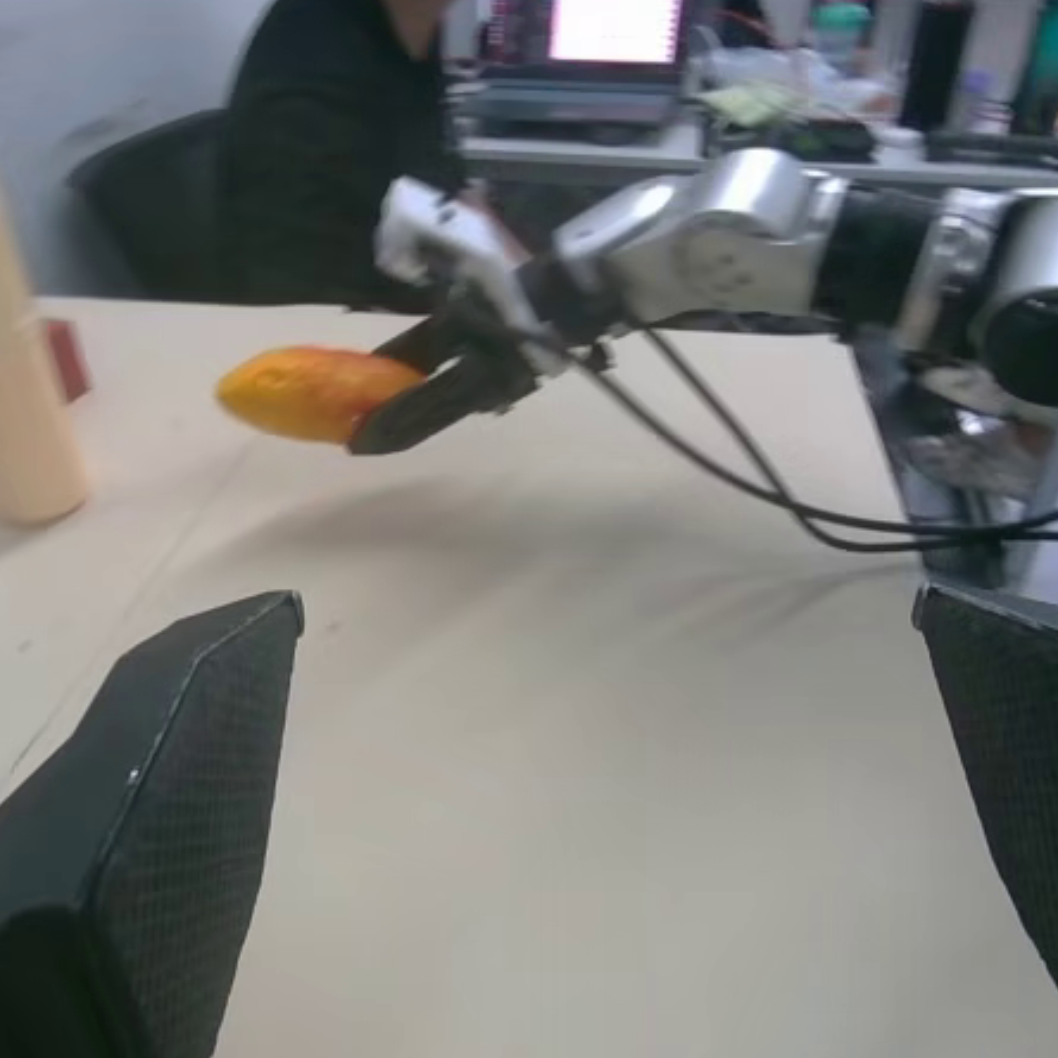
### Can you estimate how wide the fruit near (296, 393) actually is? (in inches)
1.9

